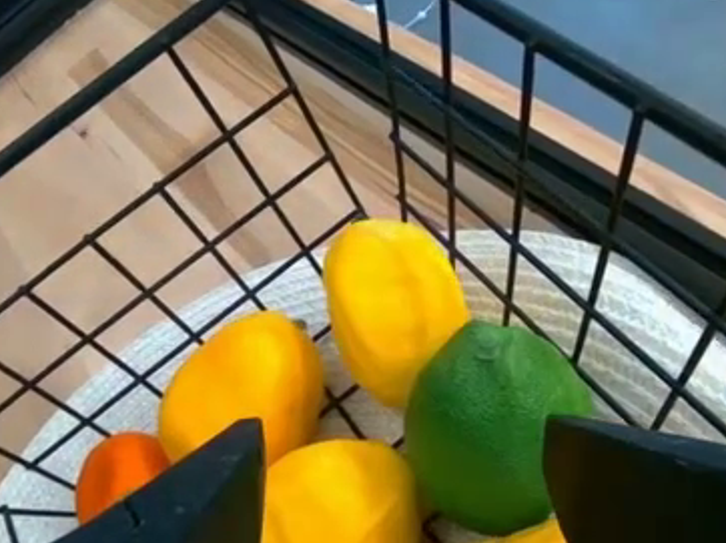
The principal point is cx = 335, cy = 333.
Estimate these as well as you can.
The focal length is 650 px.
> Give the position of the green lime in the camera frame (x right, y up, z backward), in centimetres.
(3.8, -1.2, -16.5)
